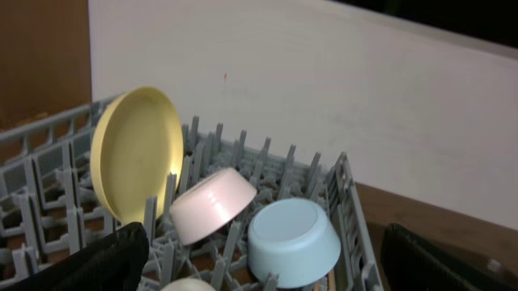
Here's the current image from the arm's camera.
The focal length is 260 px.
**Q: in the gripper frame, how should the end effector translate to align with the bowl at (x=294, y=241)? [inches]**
1.5 inches to the right and 5.9 inches down in the gripper frame.

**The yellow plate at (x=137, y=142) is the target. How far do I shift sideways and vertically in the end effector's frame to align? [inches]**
Aligning the claw with the yellow plate at (x=137, y=142) in the tool frame takes 6.7 inches to the left and 3.2 inches down.

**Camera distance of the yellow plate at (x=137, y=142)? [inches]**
Depth: 14.2 inches.

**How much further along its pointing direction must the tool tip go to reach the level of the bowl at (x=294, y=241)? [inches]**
Around 5.6 inches to go.

